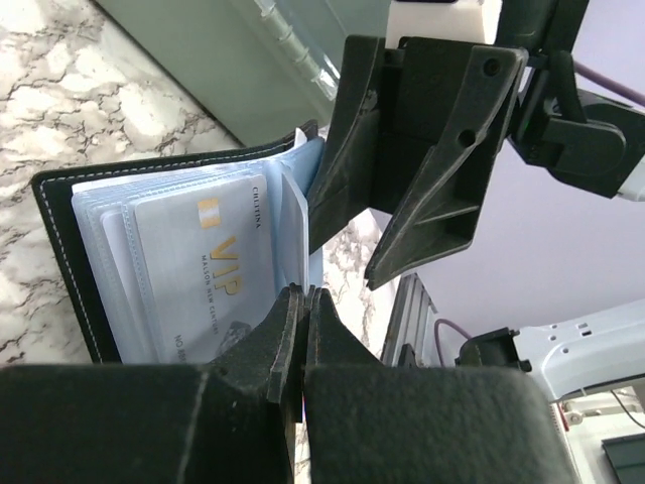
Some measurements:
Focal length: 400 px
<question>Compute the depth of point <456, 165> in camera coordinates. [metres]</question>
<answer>0.181 metres</answer>
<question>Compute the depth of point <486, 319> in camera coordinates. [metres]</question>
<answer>0.737 metres</answer>
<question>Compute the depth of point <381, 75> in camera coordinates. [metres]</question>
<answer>0.216 metres</answer>
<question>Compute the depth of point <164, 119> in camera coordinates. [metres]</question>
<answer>0.311 metres</answer>
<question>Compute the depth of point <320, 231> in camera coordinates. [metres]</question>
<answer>0.212 metres</answer>
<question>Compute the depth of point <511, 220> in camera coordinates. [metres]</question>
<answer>0.659 metres</answer>
